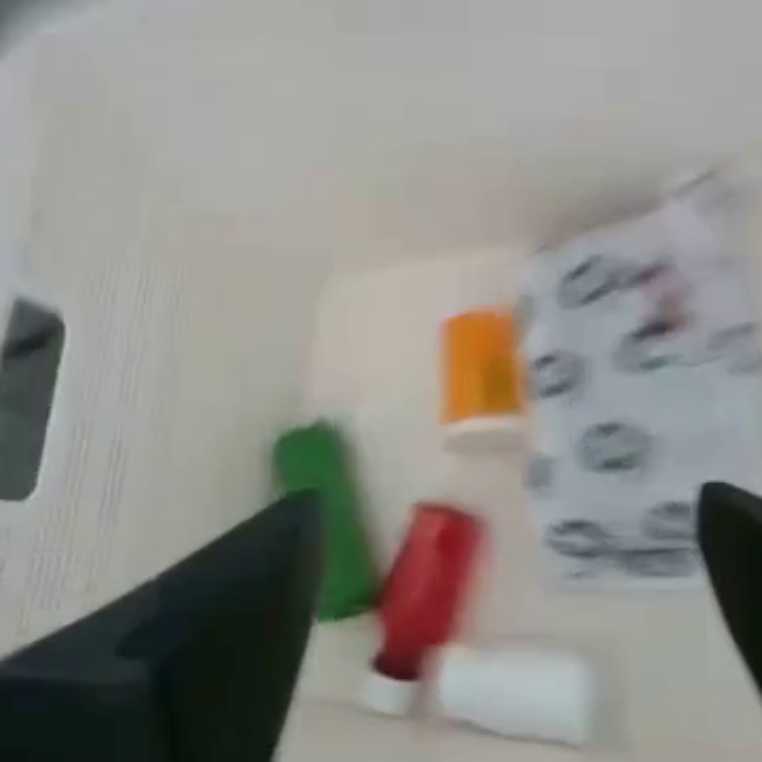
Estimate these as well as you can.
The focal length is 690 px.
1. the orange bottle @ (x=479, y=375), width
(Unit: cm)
Around 3.8 centimetres
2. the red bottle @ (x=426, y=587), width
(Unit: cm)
Around 3.9 centimetres
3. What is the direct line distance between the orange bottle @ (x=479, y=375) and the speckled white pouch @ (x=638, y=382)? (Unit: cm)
Around 7.7 centimetres
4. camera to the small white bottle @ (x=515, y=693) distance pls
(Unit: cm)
Around 31.2 centimetres
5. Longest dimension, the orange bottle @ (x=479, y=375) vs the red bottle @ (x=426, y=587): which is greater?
The red bottle
